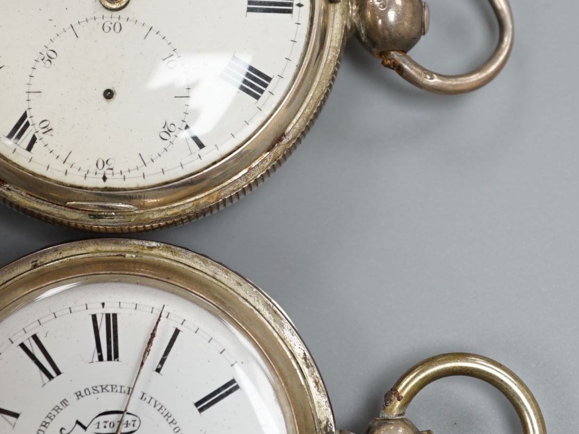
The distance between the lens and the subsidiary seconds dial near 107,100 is 17.5cm.
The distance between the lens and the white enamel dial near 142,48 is 17.6cm.
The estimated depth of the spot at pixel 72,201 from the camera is 17.7cm.
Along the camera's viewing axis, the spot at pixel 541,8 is 19.8cm out.
